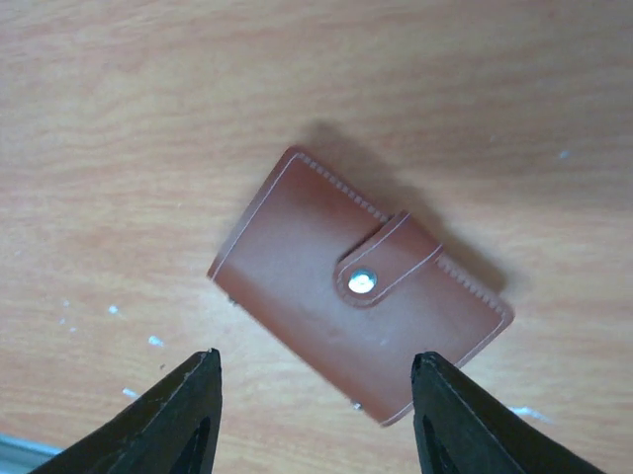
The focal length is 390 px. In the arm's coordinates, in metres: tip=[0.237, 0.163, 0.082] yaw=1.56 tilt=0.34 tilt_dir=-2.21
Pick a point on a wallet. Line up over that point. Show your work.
Wallet: pixel (348, 280)
Going straight down, the gripper lands at: (358, 285)
Error right in the picture: about -0.003 m
Error up in the picture: about 0.001 m
Picture right, in the arm's axes = (cos(yaw), sin(yaw)) = (cos(1.56), sin(1.56)) = (0.011, 1.000)
Picture up, in the arm's axes = (-sin(yaw), cos(yaw)) = (-1.000, 0.011)
Move = error right * picture right + error up * picture up = -0.003 * (0.011, 1.000) + 0.001 * (-1.000, 0.011) = (-0.001, -0.003) m
New position = tip + move = (0.237, 0.163) + (-0.001, -0.003) = (0.236, 0.160) m
Distance to move = sqrt((-0.001)^2 + (-0.003)^2) = 0.003 m
Lined up before the move (within 0.02 m)? 0.003 < 0.02, so yes
